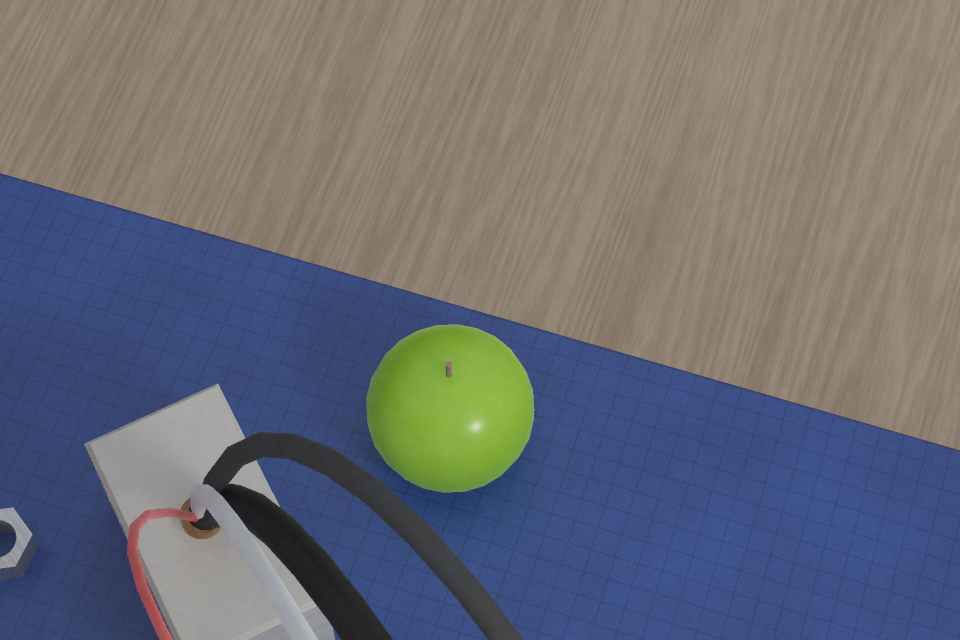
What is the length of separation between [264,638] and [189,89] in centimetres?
109.4

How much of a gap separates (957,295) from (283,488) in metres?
0.979

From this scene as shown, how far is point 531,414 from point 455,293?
0.882 meters

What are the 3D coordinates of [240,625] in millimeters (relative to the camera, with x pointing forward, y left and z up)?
(761, 88, -113)

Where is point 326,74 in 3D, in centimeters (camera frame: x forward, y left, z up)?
(180.7, 13.5, 21.5)

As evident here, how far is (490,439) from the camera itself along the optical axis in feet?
2.660

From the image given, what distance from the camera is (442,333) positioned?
825 mm

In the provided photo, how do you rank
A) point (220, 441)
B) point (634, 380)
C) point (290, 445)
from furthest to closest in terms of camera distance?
point (634, 380) > point (220, 441) > point (290, 445)

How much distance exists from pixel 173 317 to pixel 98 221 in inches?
2.37

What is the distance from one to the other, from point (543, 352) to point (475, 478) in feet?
0.281

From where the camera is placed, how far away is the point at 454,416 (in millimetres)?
806

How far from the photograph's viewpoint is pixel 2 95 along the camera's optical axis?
1798mm

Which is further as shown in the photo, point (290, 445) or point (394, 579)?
point (394, 579)

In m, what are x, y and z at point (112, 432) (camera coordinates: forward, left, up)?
(0.798, 0.142, -0.044)

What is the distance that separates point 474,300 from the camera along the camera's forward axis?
5.598 feet

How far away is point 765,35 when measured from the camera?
1.824 m

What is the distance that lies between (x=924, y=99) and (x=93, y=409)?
3.598 feet

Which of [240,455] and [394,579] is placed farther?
[394,579]

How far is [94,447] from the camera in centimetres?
79.4

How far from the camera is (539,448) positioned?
0.864 metres

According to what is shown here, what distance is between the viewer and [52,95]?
179.8cm

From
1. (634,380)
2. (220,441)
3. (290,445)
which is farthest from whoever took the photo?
(634,380)

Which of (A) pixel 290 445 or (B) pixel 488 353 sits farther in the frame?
(B) pixel 488 353
